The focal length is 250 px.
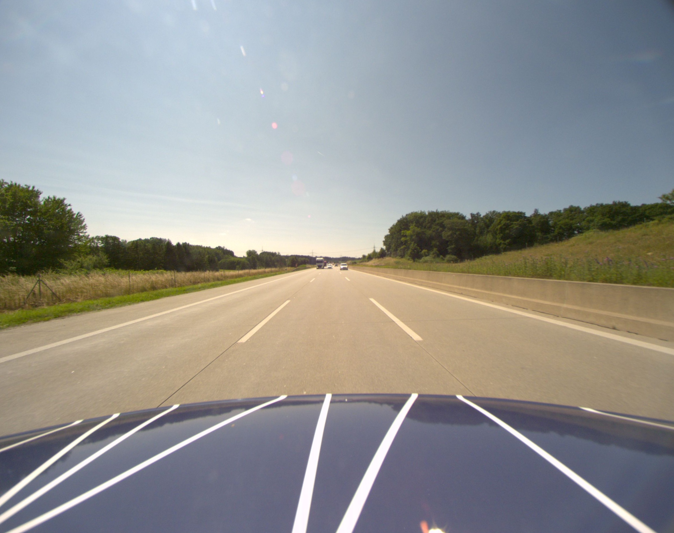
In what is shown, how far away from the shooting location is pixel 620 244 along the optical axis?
33527 mm

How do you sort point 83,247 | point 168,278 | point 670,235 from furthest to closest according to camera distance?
1. point 83,247
2. point 670,235
3. point 168,278

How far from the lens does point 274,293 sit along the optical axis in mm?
15131

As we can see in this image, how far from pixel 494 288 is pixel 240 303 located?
405 inches

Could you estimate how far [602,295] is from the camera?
230 inches

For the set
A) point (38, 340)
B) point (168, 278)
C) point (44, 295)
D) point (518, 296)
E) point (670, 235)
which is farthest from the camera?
point (670, 235)

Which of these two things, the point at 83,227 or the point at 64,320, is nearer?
the point at 64,320

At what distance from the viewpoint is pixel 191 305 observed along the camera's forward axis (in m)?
11.2

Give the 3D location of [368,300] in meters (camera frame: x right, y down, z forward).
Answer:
(1.39, 1.50, 11.41)

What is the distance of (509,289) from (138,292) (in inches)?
822

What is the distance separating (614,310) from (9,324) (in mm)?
16829

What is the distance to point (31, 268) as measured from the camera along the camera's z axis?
1252 inches

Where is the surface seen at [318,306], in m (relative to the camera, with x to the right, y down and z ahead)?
(-0.74, 1.57, 9.89)

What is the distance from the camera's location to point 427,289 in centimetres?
1499

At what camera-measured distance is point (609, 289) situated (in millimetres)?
6154

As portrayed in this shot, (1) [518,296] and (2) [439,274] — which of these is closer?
(1) [518,296]

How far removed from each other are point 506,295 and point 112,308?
15699 mm

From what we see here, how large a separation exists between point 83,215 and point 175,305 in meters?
46.0

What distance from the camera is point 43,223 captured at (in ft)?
112

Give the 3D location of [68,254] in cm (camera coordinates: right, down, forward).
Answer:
(-4073, -187, 3720)

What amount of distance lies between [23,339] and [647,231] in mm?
54442

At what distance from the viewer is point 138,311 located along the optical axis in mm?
9901

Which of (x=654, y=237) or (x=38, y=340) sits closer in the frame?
(x=38, y=340)
